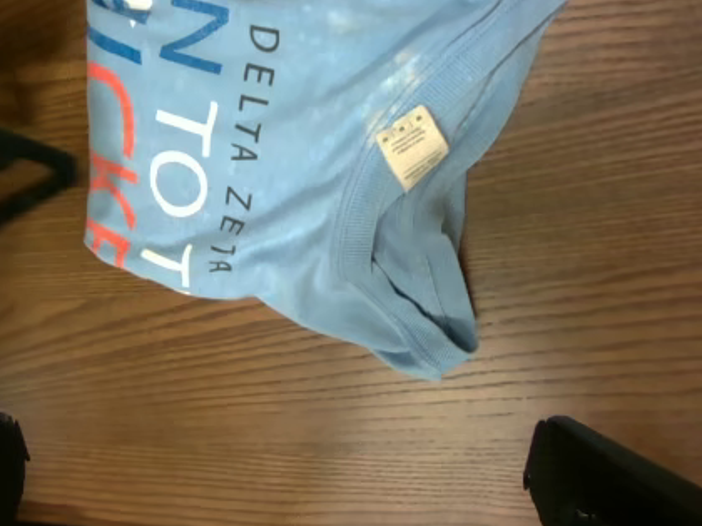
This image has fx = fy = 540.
**Question:** Is the collar label at <415, 147> found on the right side of the jaws from the camera's view?
**Answer:** Yep

